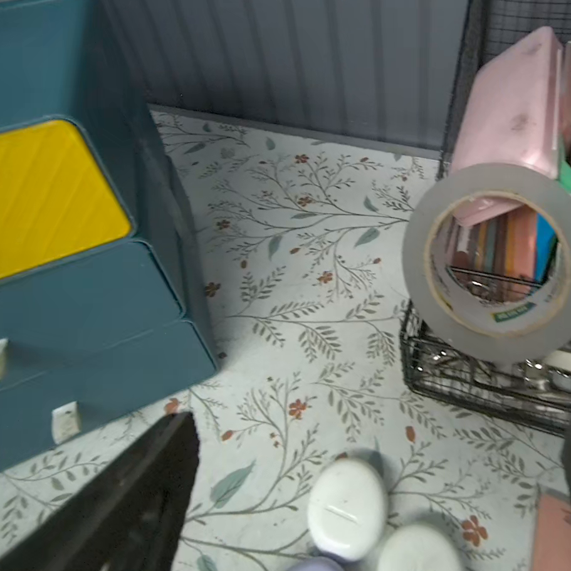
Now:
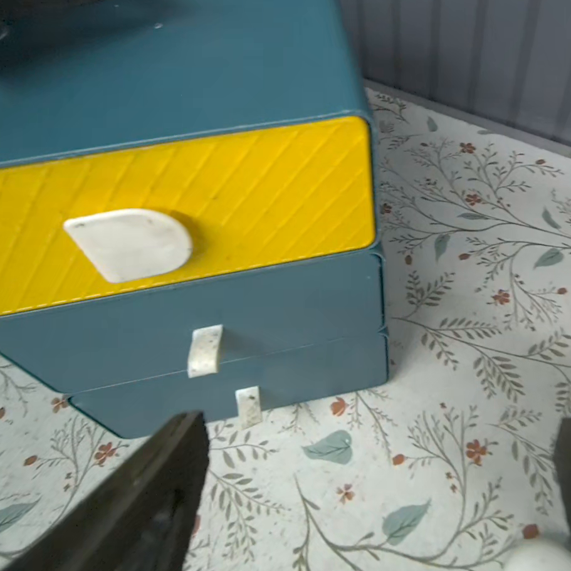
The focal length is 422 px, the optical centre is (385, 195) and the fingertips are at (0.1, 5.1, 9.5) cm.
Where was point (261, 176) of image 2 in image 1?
out of view
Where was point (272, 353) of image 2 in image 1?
[75, 361]
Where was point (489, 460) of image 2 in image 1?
[308, 413]
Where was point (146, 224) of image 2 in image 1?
out of view
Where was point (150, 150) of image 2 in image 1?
out of view
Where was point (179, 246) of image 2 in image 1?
out of view
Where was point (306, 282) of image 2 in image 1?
[79, 281]
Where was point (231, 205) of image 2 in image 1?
out of view
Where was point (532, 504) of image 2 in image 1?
[343, 437]
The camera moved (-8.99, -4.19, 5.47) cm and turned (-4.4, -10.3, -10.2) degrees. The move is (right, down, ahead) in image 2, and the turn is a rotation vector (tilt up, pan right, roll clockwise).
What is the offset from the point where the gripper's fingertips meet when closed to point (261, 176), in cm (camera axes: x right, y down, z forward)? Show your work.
Match in image 1: out of view, so can't triangulate
Estimated depth ≈ 16.3 cm
Right of the camera = (x - centre x) × depth / focal length = (261 - 385) × 16.3 / 422 = -4.8 cm
Down from the camera = (y - centre y) × depth / focal length = (176 - 195) × 16.3 / 422 = -0.7 cm
From the fingertips = (right, down, depth) - fingertips = (-4.8, -0.7, 16.3) - (0.1, 5.1, 9.5) = (-4.9, -5.8, 6.8) cm
Between the fingers? no
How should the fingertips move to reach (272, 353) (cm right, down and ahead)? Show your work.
Match in image 1: (75, 361)
Lens distortion: small
Corrected for the turn = (75, 361) rotated by (4.4, 10.3, 10.2) degrees = (166, 266)
Disparity in x = 166 - 272 = -106 px
Pixels from centre = 166 - 385 = -219 px
Depth = (focal length × move right - pixels from centre × move ahead) / disparity = (422 × (-8.99) - (-219) × 5.47) / (-106) = (-3793.78 - (-1197.93)) / (-106) = -2595.85 / (-106) = 24.5 cm
Right of the camera ≈ -6.5 cm
Down from the camera ≈ 8.5 cm
From the fingertips = (right, down, depth) - fingertips = (-6.5, 8.5, 24.5) - (0.1, 5.1, 9.5) = (-6.6, 3.4, 15.0) cm
Between the fingers? no
